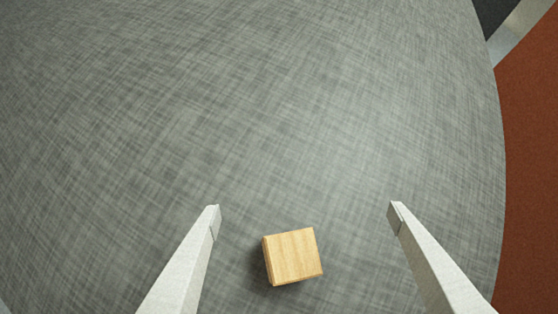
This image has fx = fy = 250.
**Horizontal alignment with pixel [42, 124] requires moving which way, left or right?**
Left

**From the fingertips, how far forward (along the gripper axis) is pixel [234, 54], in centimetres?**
14.4 cm

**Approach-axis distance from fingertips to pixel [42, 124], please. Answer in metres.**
0.070 m

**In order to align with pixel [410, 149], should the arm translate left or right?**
Right

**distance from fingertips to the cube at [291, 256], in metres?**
0.035 m

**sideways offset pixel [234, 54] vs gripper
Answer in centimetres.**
Left: 5.3 cm

